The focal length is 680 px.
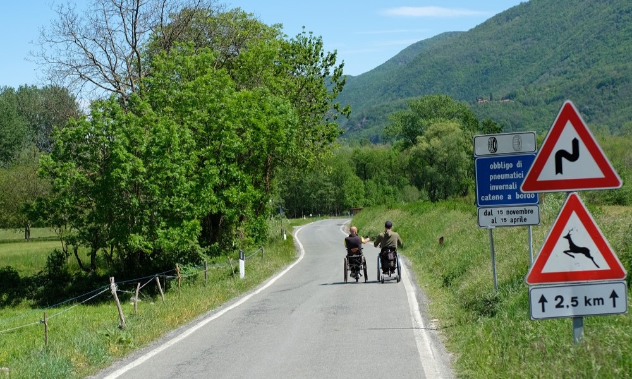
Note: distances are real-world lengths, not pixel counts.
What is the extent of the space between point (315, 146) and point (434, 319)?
31028 millimetres

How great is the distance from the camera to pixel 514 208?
39.6 feet

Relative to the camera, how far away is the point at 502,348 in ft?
26.1

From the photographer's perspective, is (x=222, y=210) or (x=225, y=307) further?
(x=222, y=210)

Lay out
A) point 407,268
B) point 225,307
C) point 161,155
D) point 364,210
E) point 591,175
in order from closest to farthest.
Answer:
point 591,175
point 225,307
point 407,268
point 161,155
point 364,210

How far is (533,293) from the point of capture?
19.7 ft

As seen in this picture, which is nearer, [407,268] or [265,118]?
[407,268]

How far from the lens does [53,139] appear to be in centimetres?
3056

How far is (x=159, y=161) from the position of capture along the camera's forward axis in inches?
1082

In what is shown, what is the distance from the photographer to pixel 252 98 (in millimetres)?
34250

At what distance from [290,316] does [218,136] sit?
2019 cm

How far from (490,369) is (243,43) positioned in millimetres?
36905

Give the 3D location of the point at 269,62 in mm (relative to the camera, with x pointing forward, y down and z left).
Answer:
(38969, -7327, 2672)

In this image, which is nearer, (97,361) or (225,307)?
(97,361)

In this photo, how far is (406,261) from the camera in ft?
86.6

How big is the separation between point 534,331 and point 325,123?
35.2m

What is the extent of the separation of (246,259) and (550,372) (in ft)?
76.3

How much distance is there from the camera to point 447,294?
50.0 feet

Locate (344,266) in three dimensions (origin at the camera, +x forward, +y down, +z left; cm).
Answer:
(1864, 211, -79)

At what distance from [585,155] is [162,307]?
33.3 ft

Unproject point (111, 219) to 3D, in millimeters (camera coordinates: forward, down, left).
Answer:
(28656, 1270, 8650)

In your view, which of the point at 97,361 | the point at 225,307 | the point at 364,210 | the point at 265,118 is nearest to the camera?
the point at 97,361

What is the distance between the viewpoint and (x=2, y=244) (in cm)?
6650
